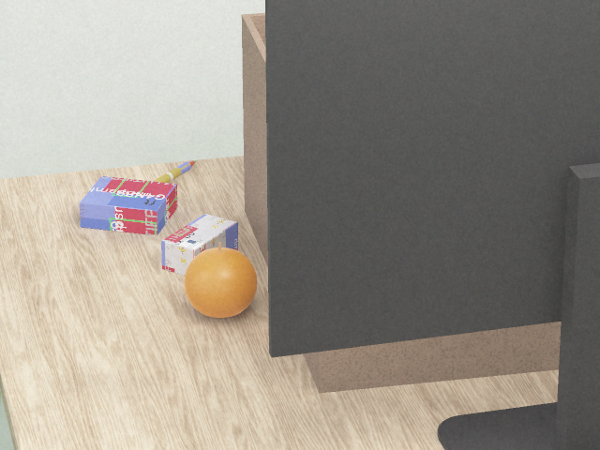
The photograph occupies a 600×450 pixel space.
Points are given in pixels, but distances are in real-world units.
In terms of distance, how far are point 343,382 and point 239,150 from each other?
851 mm

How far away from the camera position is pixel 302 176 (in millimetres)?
1822

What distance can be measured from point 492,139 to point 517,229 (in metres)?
0.085

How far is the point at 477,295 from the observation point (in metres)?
1.907

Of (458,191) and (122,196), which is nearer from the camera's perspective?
(458,191)

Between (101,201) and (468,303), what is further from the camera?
(101,201)

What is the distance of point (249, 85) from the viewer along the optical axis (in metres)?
2.361

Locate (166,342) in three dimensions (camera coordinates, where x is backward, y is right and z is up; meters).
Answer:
(-2.203, -0.126, -0.111)

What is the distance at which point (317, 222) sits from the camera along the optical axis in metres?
1.842

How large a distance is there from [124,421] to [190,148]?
0.880 metres

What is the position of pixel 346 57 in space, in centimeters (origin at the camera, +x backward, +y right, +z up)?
(-178.9, 3.6, 12.8)

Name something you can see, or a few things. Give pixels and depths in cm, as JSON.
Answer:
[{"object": "box", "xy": [128, 205], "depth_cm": 241.3}]

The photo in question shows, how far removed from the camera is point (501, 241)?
6.205ft

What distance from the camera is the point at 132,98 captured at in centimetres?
286.2

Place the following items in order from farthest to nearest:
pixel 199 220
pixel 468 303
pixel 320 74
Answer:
1. pixel 199 220
2. pixel 468 303
3. pixel 320 74

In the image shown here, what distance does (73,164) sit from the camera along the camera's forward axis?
2880 mm

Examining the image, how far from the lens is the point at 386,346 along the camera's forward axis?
210.6 centimetres

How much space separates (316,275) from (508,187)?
0.170 metres
